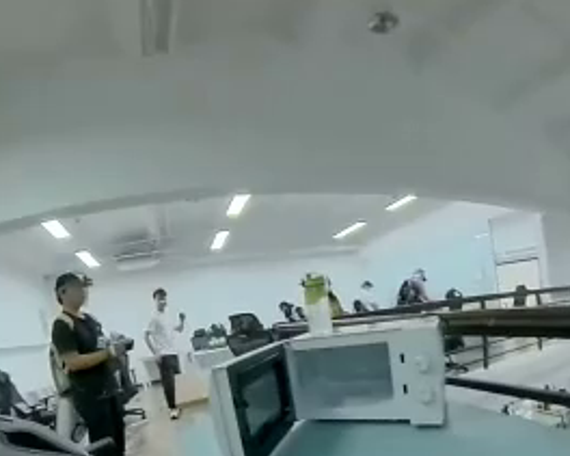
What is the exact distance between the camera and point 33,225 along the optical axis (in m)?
2.33

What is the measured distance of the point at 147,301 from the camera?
5621 millimetres

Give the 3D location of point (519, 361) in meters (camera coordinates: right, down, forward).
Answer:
(3.116, 1.490, 3.495)

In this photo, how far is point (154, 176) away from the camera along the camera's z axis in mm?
2567

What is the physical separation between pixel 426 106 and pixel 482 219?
294.1 cm

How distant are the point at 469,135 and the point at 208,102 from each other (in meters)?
2.92

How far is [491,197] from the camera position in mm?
3945

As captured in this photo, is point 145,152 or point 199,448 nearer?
point 199,448

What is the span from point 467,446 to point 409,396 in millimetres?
198

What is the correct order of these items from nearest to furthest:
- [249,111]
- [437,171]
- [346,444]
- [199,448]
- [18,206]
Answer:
[346,444] → [199,448] → [18,206] → [249,111] → [437,171]

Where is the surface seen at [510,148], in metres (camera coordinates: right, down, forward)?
(2.887, -1.266, 4.103)

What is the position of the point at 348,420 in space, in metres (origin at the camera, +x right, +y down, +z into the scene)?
(0.183, 0.524, 0.795)

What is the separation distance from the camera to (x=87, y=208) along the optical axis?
2428mm

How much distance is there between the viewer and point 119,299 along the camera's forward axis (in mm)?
5505

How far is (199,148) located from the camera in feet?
8.97

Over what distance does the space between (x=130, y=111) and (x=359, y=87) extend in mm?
2076

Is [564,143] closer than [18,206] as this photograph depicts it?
No

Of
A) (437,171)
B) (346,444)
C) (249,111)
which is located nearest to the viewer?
(346,444)

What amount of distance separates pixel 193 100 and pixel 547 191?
475.2cm

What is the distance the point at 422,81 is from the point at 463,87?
65.8 centimetres

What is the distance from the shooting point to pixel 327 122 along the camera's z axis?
3.19m

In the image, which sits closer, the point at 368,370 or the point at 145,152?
the point at 368,370

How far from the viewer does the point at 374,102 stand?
134.92 inches
